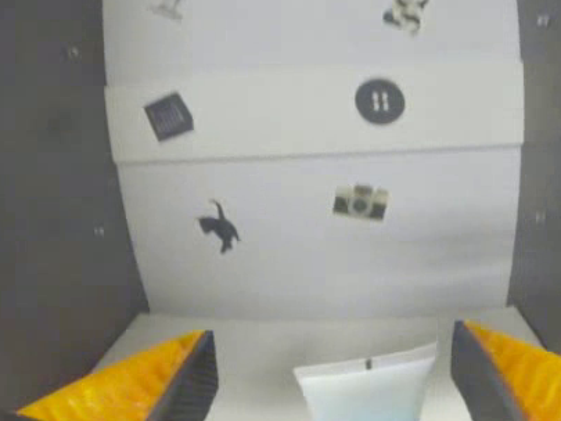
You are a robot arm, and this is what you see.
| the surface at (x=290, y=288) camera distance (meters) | 0.404 |
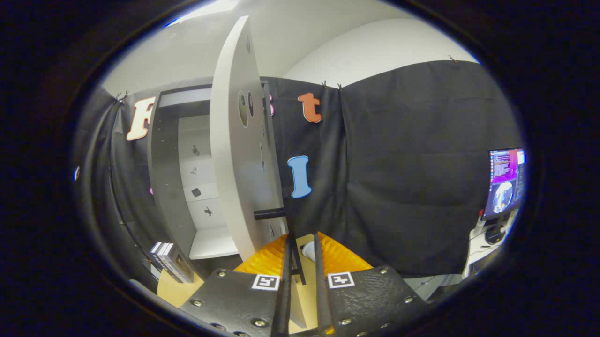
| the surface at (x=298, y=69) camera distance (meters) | 1.863 |
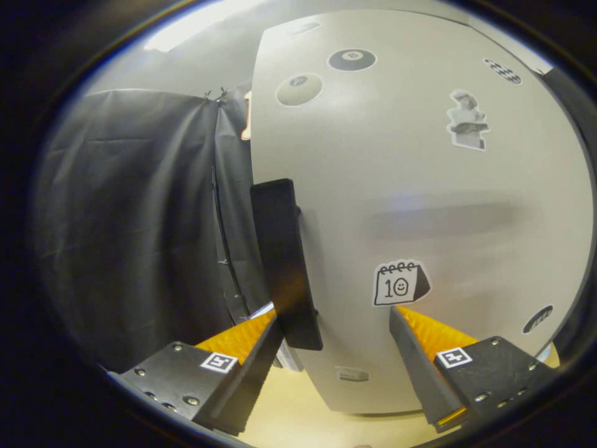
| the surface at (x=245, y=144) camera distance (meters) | 0.752 |
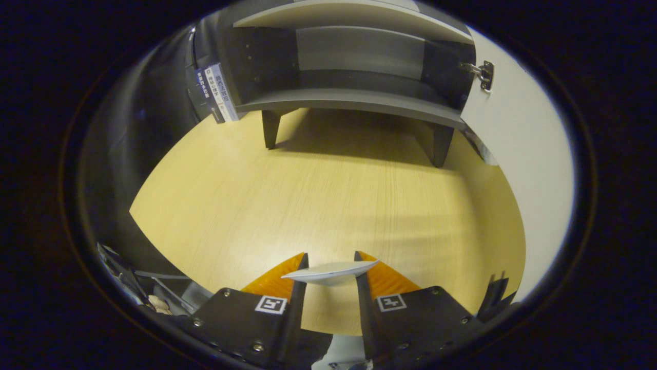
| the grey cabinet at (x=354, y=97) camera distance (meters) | 0.184 |
